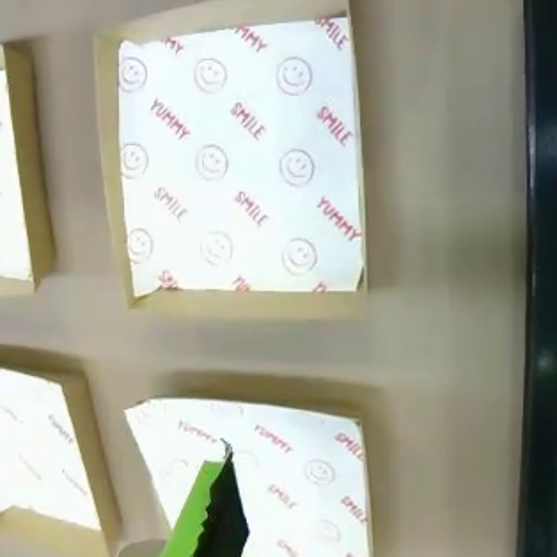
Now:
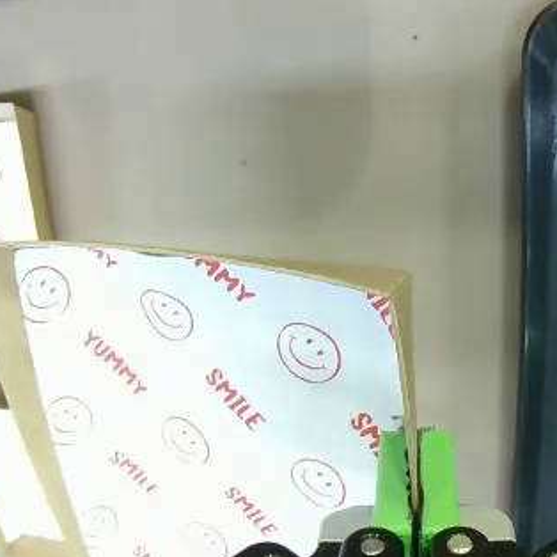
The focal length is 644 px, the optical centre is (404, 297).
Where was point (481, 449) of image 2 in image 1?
[487, 452]
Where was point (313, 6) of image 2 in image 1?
out of view
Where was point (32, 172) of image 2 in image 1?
[22, 119]
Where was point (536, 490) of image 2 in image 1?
[551, 506]
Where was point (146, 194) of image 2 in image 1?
[129, 140]
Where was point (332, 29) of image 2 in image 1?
out of view
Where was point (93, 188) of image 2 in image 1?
[79, 136]
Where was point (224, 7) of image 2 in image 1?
out of view
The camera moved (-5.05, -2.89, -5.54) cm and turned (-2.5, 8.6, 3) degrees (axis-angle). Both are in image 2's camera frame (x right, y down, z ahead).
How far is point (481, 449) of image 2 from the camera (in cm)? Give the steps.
Match in image 1: (487, 452)
Lens distortion: small
Without the rotation = (487, 452) rotated by (2.5, -8.6, -3) degrees = (397, 419)
Parallax in x = 397 - 481 = -84 px
Pixels from centre = 397 - 404 = -7 px
Depth = (focal length · move right - pixels from centre · move ahead) / parallax = (644 · (-5.05) - (-7) · (-5.54)) / (-84) = (-3252.2 - 38.78) / (-84) = -3290.98 / (-84) = 39.2 cm
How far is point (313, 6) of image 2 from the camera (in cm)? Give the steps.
Match in image 1: out of view, so can't triangulate
Depth ≈ 30.3 cm
